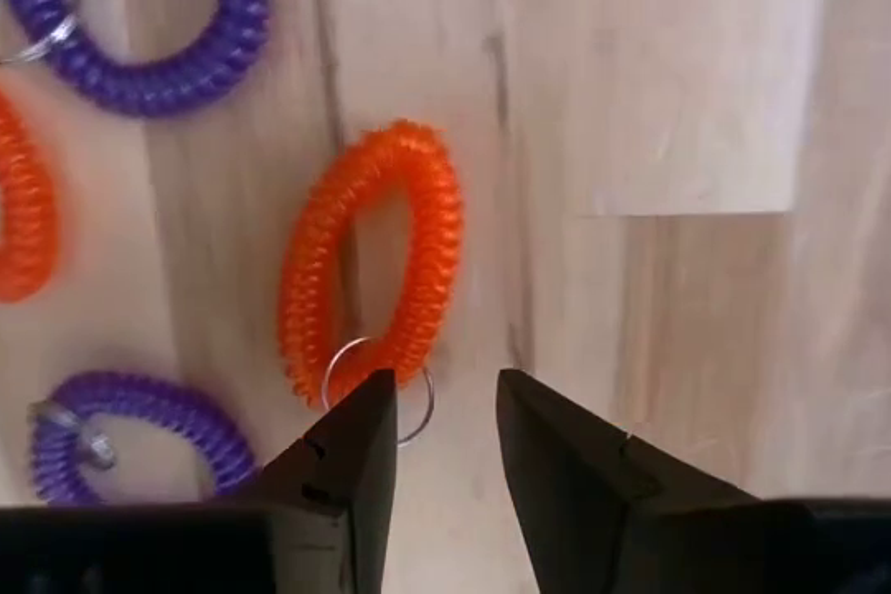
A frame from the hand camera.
<question>What's the remaining forward stroke to the purple spring keychain at (99, 393), in mm? Format: JSON</question>
<answer>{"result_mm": 15}</answer>
<question>Camera view: the purple spring keychain at (99, 393) left or right of the gripper? Format: JSON</question>
<answer>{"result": "left"}</answer>
<question>To get the purple spring keychain at (99, 393) straight ahead of the gripper, up or down in its camera view? Format: JSON</question>
<answer>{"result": "down"}</answer>
